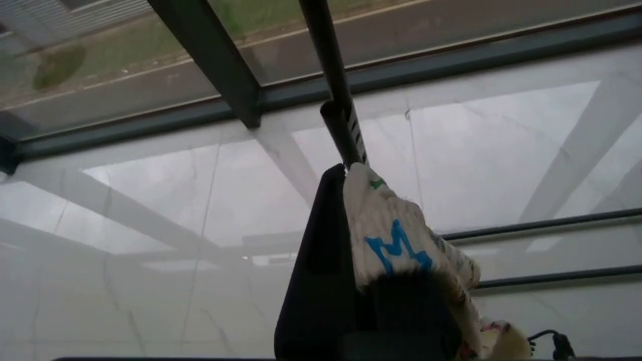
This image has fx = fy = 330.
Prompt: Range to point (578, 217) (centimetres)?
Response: 87.7 centimetres.

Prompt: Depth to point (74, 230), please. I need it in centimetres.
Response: 138.8 centimetres.

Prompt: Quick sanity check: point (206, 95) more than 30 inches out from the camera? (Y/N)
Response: Y.

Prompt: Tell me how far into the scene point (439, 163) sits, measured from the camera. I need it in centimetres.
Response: 107.2 centimetres.

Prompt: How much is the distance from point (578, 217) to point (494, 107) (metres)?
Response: 0.426 metres.

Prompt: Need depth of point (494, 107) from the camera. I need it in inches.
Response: 43.2 inches.

